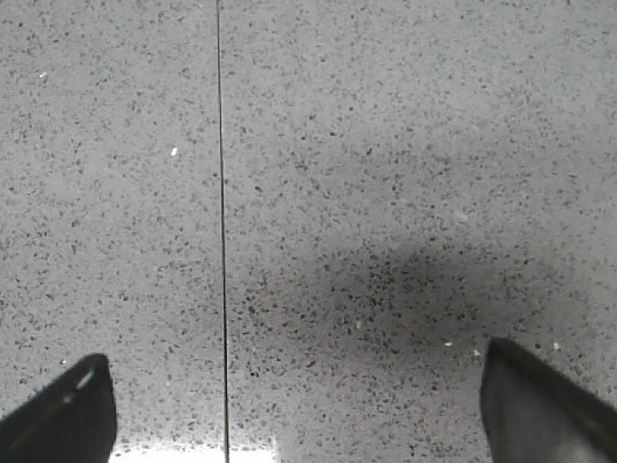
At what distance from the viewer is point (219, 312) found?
0.29 m

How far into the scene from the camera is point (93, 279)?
0.964 ft

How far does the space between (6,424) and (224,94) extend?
252 mm

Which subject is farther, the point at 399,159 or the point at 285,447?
the point at 399,159

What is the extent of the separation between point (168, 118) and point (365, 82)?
0.361ft

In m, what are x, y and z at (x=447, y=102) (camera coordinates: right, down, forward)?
(0.076, -0.070, 0.317)

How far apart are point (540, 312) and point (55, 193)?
25.7cm

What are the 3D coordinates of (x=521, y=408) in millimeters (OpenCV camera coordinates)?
(36, 30, 100)

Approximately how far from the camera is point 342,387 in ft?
0.94

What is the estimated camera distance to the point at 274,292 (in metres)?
0.29

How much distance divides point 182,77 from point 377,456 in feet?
0.73

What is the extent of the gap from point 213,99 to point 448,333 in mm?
175

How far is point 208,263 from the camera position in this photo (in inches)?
11.69

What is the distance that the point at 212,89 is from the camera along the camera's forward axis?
31.6cm

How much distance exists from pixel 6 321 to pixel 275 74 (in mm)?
190

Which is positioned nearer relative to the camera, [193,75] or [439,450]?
[439,450]

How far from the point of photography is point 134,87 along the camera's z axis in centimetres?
31.5

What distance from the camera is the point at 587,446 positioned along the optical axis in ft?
0.27

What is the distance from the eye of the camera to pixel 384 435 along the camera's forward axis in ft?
0.93

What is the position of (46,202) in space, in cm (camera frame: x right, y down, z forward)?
(-13.8, -1.5, 30.1)

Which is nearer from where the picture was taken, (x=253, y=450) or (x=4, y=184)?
(x=253, y=450)
